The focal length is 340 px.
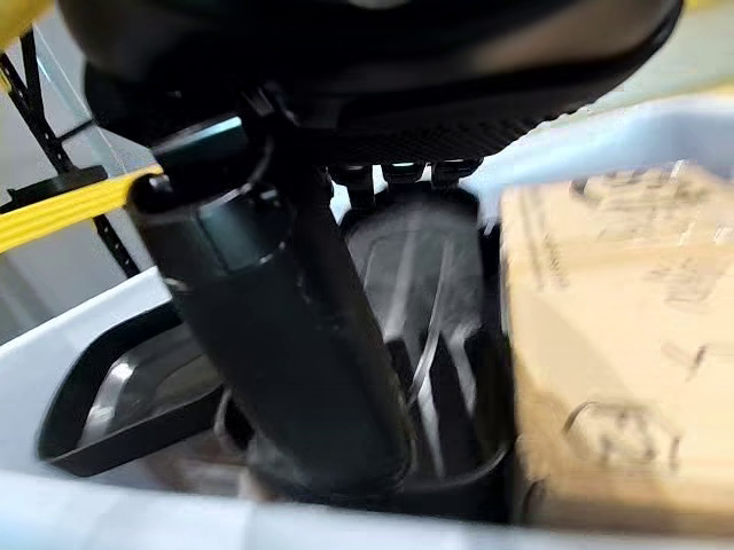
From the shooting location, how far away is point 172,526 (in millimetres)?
86

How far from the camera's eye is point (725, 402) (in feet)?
0.317

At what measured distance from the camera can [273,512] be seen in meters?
0.083

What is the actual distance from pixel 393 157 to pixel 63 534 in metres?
0.129

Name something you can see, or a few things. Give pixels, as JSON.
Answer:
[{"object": "cardboard box", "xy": [619, 367]}]

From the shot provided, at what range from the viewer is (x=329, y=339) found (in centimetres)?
6.9

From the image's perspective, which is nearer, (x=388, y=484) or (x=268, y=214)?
(x=268, y=214)

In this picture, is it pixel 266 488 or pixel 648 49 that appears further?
pixel 266 488

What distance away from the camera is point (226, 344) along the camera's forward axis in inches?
2.53

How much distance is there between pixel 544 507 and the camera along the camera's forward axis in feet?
0.313

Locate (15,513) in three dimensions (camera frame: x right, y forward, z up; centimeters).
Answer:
(-10.2, 9.9, -6.8)

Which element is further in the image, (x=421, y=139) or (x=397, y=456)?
(x=397, y=456)

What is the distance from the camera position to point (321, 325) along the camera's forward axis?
0.067 meters

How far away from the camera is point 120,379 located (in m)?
0.295

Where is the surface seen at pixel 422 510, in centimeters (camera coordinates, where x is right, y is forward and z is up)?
(1.8, 10.6, -7.0)

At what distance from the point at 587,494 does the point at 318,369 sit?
8.2 cm

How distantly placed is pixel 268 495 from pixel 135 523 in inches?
1.30
